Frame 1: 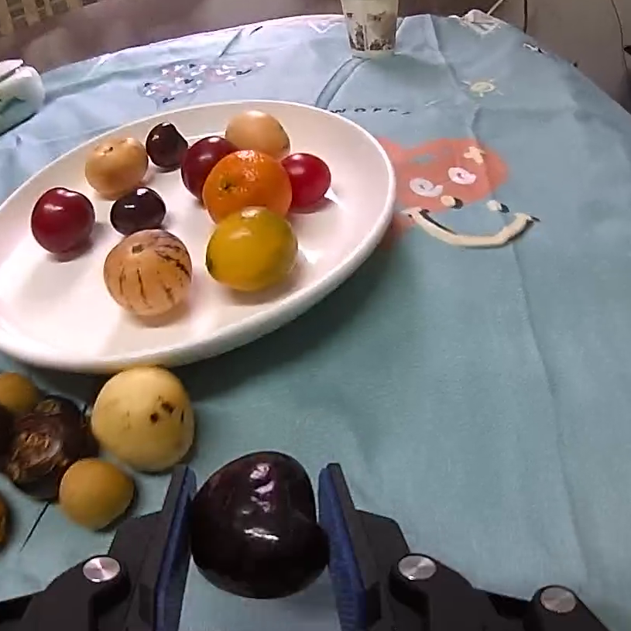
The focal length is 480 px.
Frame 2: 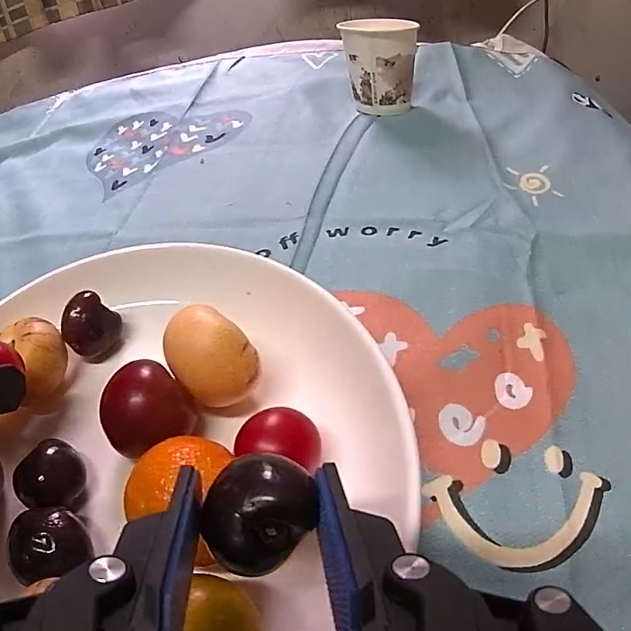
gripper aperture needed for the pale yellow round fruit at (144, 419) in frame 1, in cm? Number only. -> 3.9
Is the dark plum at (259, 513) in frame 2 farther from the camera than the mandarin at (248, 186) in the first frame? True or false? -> False.
